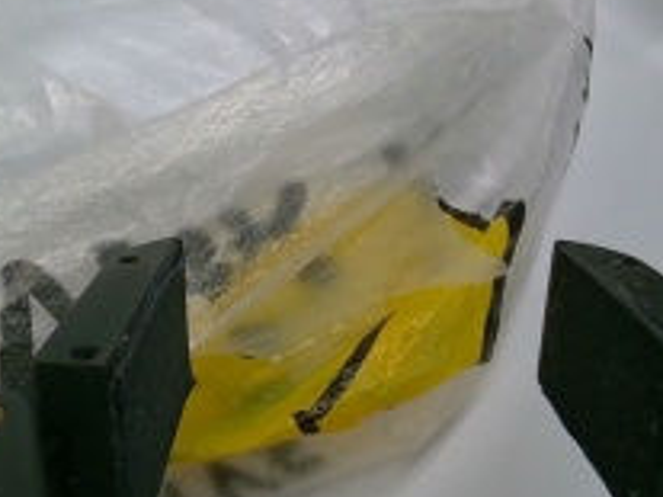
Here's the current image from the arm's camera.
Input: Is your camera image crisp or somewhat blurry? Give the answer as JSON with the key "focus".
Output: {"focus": "somewhat blurry"}
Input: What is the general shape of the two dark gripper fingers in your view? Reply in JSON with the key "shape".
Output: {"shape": "blocky and angular"}
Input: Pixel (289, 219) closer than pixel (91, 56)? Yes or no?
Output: Yes
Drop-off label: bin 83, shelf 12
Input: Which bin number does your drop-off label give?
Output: Bin 83
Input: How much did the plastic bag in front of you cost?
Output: Can't tell from the photo.
